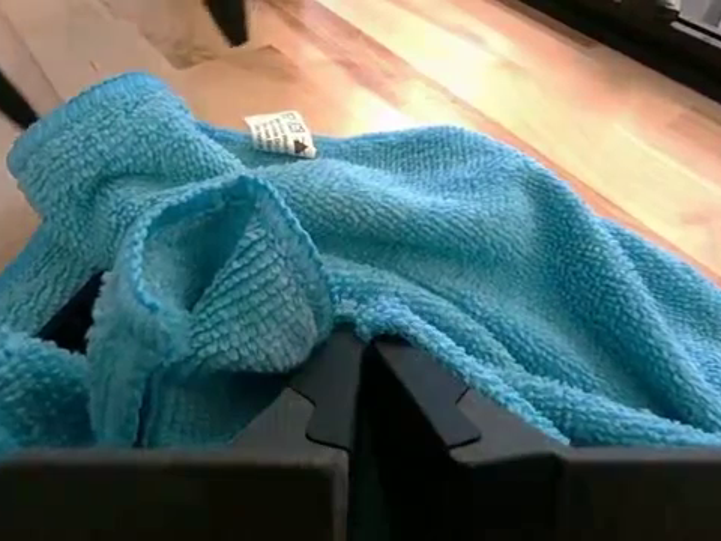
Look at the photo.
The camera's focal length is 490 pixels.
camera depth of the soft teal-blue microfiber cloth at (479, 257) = 13.9cm
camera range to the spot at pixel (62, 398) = 9.5cm
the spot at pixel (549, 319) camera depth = 13.8cm
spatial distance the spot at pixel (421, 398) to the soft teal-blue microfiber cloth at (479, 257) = 7.5cm
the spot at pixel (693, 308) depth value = 15.3cm
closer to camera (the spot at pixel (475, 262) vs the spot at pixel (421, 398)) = The spot at pixel (421, 398)
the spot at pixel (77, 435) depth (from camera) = 9.6cm
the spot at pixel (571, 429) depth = 10.9cm
